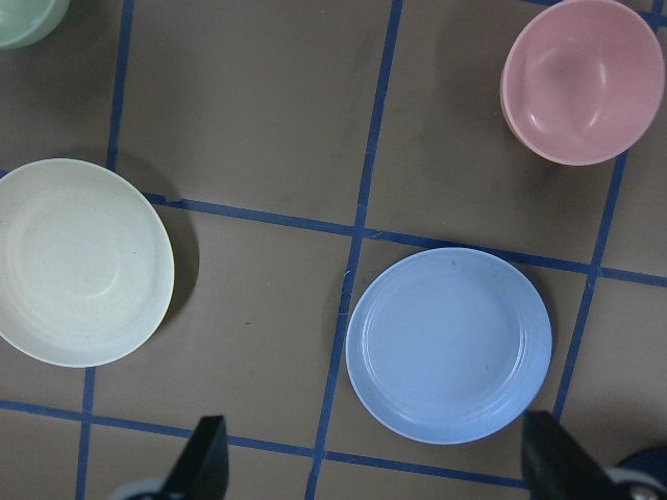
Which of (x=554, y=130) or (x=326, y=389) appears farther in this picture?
(x=326, y=389)

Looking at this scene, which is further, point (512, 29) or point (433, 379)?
point (433, 379)

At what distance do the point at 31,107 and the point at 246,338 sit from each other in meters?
0.304

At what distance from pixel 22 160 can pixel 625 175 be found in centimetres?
58.7

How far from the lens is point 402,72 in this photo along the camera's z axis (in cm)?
45.6

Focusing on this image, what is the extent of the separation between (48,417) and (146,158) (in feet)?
0.968

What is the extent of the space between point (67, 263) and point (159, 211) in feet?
0.346

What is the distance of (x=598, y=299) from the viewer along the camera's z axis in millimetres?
490

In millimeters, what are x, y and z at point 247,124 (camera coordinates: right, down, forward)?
(-84, -120, 464)

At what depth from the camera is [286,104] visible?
1.513ft

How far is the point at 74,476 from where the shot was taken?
52.2 centimetres

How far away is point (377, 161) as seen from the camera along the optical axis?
1.539 ft

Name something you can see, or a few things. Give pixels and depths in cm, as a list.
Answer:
- blue plate (448, 345): 49.5 cm

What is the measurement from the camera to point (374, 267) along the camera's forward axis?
1.595 feet

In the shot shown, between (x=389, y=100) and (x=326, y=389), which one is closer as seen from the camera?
(x=389, y=100)

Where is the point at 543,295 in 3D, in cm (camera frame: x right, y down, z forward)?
(21.0, 4.6, 49.0)

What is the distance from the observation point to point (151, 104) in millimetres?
461

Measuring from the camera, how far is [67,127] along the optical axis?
46.5 centimetres
